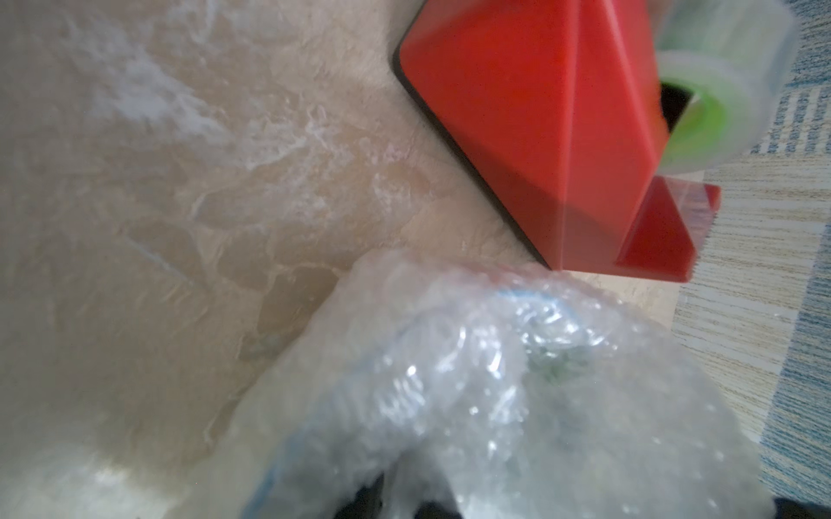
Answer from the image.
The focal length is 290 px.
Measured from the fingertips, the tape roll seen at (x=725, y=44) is 12.7 cm away.
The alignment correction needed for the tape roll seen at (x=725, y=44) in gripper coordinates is 7.8 cm right and 9.8 cm up.
